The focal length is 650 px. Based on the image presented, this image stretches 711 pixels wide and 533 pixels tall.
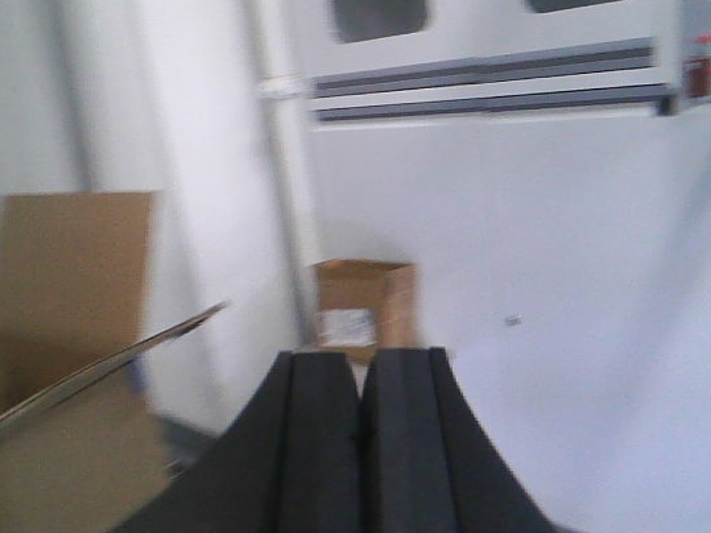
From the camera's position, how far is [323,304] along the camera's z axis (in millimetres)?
1615

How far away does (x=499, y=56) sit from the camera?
116.7 cm

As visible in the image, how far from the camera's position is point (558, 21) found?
1.072m

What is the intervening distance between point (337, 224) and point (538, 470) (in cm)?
74.3

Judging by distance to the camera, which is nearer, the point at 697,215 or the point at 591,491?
the point at 697,215

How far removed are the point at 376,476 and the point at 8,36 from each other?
4.601 feet

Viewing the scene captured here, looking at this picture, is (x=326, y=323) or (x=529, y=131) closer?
(x=529, y=131)

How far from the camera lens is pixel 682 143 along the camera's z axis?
1.040 meters

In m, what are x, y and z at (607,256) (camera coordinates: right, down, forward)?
(0.460, -0.018, 1.192)

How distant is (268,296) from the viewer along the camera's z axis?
1637mm

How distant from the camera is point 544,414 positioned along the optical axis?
1.410m

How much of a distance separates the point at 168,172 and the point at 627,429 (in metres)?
1.105

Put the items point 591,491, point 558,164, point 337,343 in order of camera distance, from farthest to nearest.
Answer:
1. point 337,343
2. point 591,491
3. point 558,164

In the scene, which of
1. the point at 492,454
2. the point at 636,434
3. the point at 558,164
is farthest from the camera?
the point at 636,434

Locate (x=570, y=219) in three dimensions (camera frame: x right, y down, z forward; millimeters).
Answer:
(402, -88, 1217)

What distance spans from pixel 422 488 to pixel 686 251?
1151 mm

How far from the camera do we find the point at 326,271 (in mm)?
1630

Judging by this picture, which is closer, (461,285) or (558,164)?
(558,164)

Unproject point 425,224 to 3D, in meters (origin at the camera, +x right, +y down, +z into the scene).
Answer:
(0.158, -0.094, 1.467)

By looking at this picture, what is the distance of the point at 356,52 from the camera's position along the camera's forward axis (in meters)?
1.441

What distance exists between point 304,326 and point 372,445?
1.621 metres

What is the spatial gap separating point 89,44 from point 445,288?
3.009 feet

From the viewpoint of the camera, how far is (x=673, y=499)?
1.273 metres
